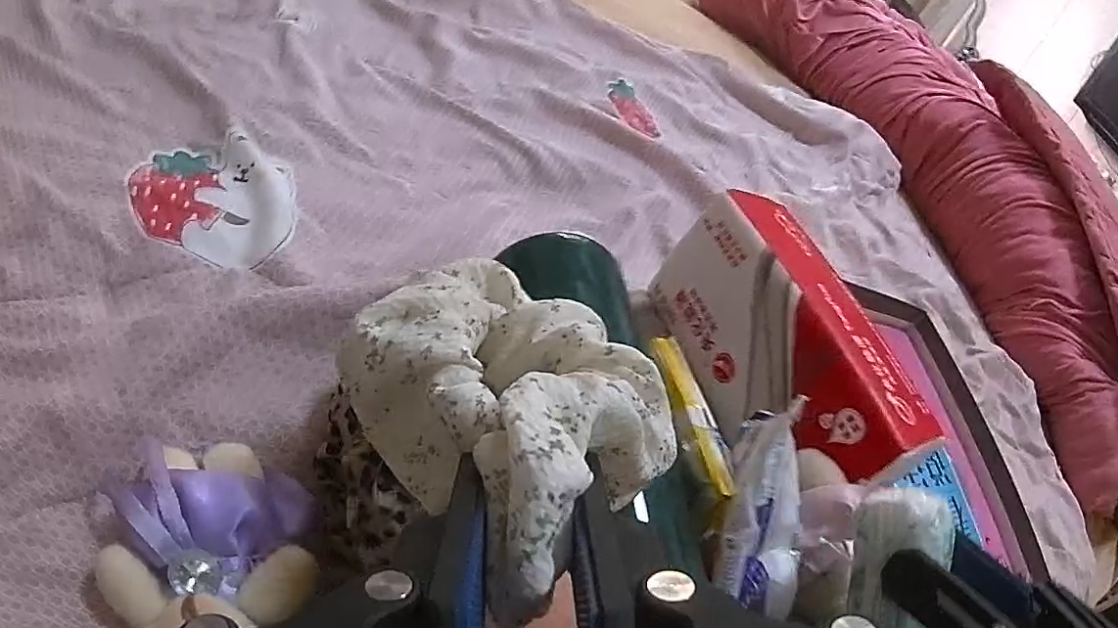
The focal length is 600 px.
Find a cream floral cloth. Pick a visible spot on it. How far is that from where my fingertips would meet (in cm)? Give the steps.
Where the fingertips would meet: pixel (531, 465), depth ~ 13.1 cm
Cream floral cloth: pixel (455, 366), depth ~ 13.4 cm
Forward = object depth - fingertip depth = 13.4 - 13.1 = 0.3 cm
Right of the fingertips ~ -1.7 cm
Down from the fingertips ~ -2.2 cm
Total distance = sqrt(forward**2 + right**2 + down**2) = sqrt(0.3**2 + (-1.7)**2 + (-2.2)**2) = 2.8 cm
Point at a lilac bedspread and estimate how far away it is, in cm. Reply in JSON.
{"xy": [26, 357], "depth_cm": 15.4}
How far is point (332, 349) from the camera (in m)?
0.22
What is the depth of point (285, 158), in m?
0.29
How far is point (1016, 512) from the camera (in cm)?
36.7
